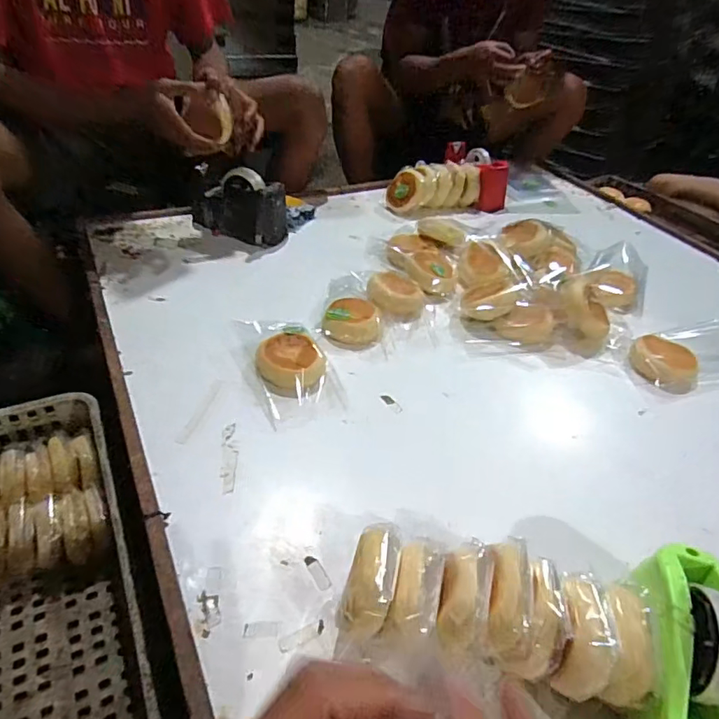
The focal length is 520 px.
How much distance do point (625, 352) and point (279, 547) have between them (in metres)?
0.614

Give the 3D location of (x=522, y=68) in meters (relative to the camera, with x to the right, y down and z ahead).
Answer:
(0.402, -0.721, 1.275)

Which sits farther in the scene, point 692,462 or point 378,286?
point 378,286

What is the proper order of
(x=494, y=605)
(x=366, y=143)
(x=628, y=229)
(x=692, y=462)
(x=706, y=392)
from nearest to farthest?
(x=494, y=605) → (x=692, y=462) → (x=706, y=392) → (x=628, y=229) → (x=366, y=143)

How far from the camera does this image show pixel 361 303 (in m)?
0.790

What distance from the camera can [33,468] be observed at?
78.9cm

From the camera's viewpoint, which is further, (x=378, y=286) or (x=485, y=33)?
(x=485, y=33)

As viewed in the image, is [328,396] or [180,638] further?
[328,396]

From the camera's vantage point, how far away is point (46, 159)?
1074 mm

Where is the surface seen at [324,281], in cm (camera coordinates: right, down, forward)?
(-6.1, -13.7, 90.5)

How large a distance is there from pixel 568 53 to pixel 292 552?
1967mm

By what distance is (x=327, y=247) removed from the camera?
1.009 meters

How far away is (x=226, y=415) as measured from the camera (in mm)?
660

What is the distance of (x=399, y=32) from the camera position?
1.496 meters

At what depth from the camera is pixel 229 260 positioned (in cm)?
95.9

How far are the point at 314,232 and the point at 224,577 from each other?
0.736m

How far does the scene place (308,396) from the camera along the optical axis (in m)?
0.674

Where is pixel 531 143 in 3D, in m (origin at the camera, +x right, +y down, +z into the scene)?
(0.541, -0.679, 1.618)

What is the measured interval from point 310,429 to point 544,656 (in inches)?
13.86

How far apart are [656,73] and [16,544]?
7.419ft

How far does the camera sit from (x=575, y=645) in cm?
40.7

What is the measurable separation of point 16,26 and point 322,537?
39.94 inches

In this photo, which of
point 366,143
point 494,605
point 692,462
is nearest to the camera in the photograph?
point 494,605
